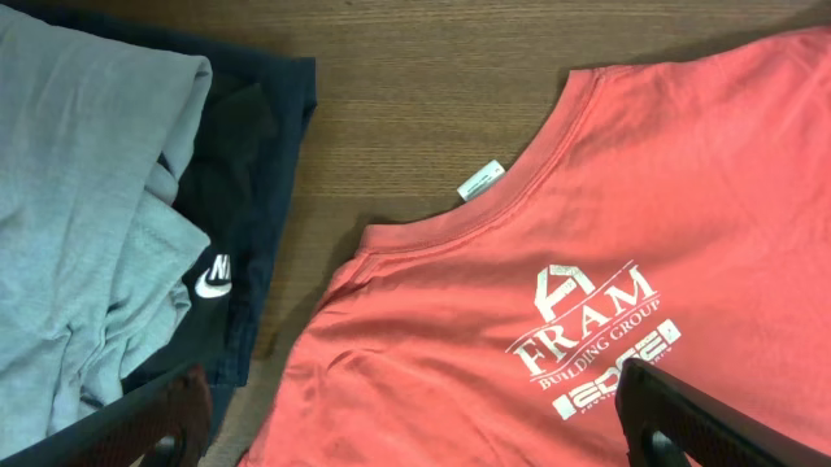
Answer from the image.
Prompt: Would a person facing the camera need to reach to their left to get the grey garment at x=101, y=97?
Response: no

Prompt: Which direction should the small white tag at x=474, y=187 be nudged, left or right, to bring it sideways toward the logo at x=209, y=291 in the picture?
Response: left

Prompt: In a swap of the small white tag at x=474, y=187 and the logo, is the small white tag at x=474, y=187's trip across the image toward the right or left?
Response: left

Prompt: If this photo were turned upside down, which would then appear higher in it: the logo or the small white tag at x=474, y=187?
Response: the logo

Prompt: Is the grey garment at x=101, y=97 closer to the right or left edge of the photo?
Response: left

